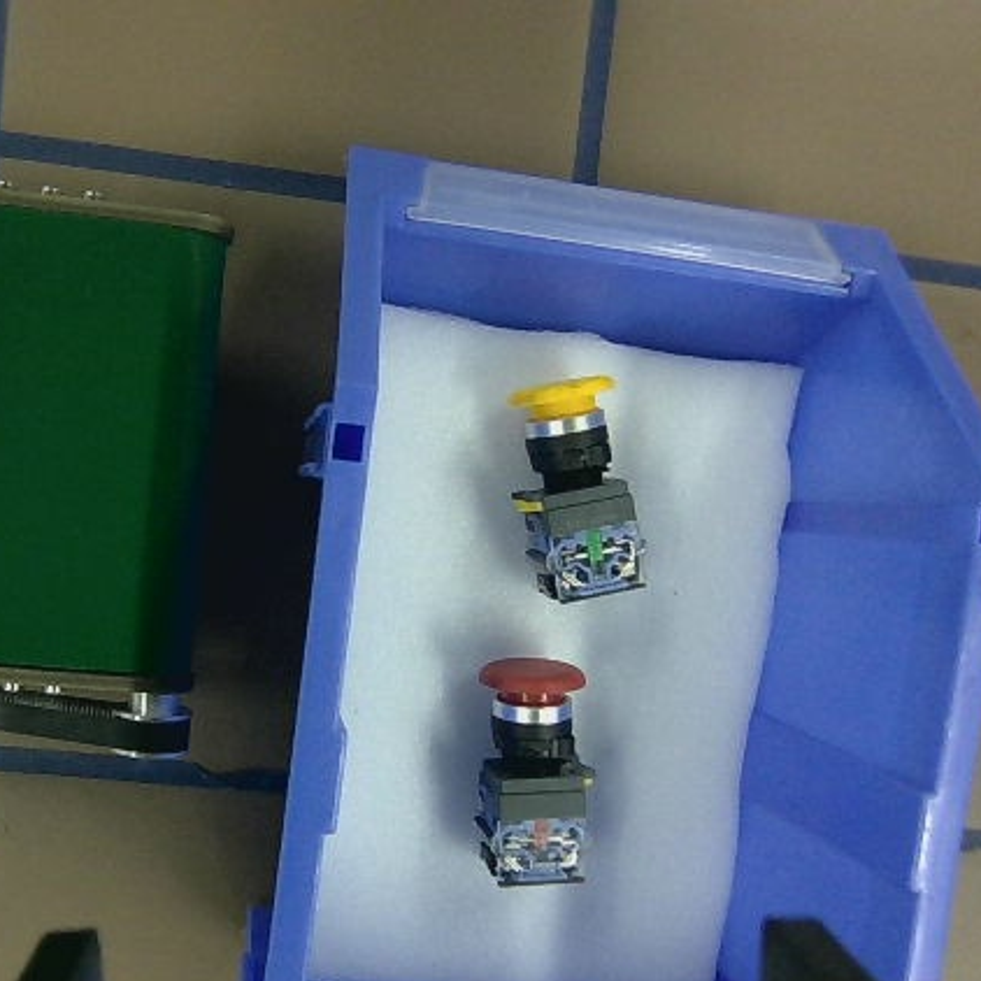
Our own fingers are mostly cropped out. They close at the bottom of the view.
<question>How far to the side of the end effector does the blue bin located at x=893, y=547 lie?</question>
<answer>Right: 6.6 inches.</answer>
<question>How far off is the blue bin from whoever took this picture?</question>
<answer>About 14.0 inches.</answer>
